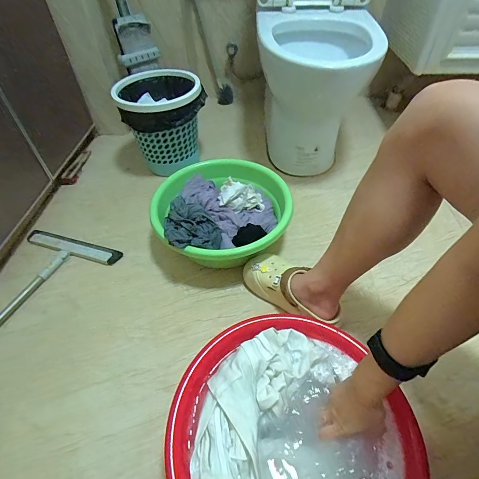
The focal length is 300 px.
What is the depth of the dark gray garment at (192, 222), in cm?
71.7
